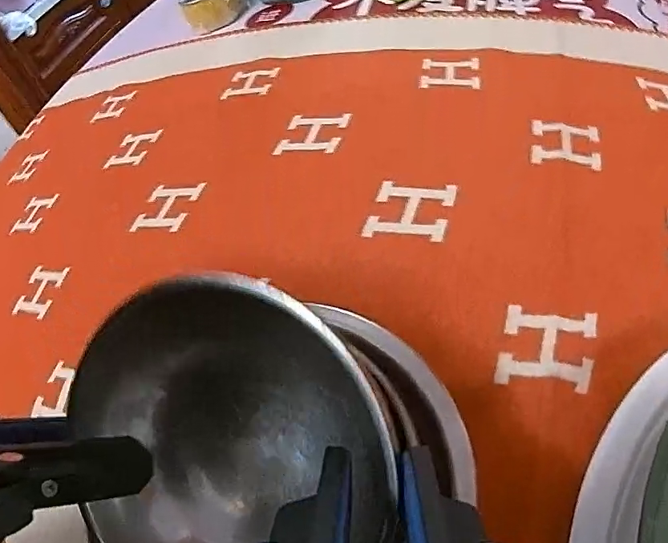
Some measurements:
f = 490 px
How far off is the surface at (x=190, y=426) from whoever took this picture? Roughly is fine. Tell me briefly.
Close to 15 cm.

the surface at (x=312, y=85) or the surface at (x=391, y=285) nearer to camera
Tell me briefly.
Going with the surface at (x=391, y=285).

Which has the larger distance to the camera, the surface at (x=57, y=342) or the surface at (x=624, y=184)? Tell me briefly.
The surface at (x=57, y=342) is more distant.

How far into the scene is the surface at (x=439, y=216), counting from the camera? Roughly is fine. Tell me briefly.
Somewhere near 27 cm.

